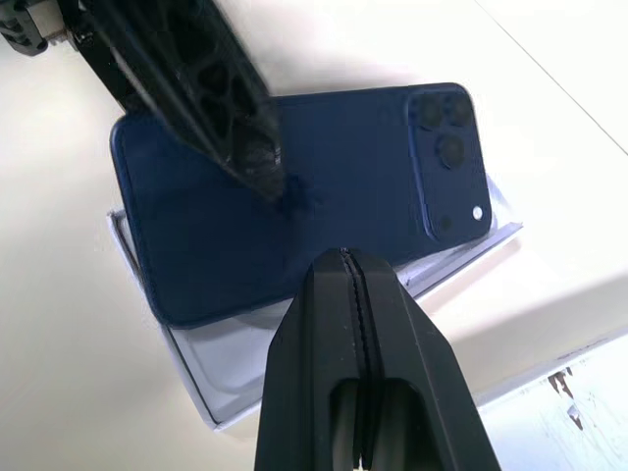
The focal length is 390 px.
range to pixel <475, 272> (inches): 7.0
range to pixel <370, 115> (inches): 5.1
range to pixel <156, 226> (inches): 4.3
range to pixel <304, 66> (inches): 8.6
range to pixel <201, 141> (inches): 3.6
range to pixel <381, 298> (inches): 2.8
